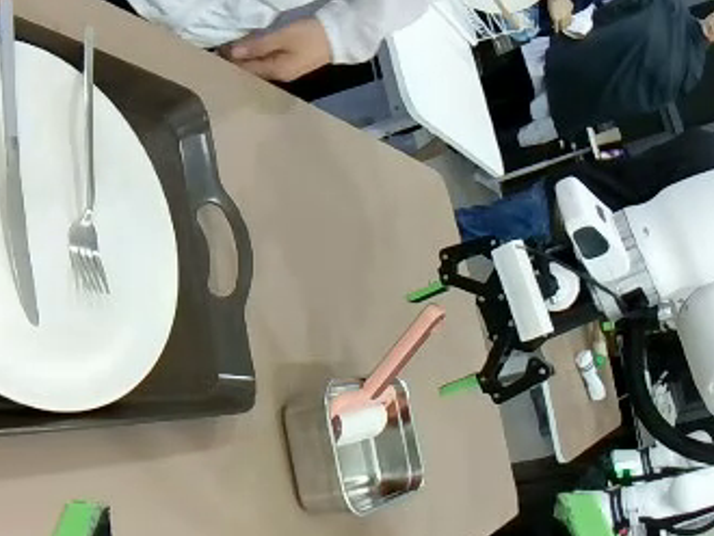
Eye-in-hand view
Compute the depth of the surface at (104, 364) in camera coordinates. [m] around 0.500 meters
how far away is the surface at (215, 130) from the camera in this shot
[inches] around 29.1 inches
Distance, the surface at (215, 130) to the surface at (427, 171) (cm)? around 60.1 centimeters
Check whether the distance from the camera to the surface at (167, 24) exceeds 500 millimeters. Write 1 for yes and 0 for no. 1
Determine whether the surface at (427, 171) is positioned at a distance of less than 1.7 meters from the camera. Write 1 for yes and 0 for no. 1
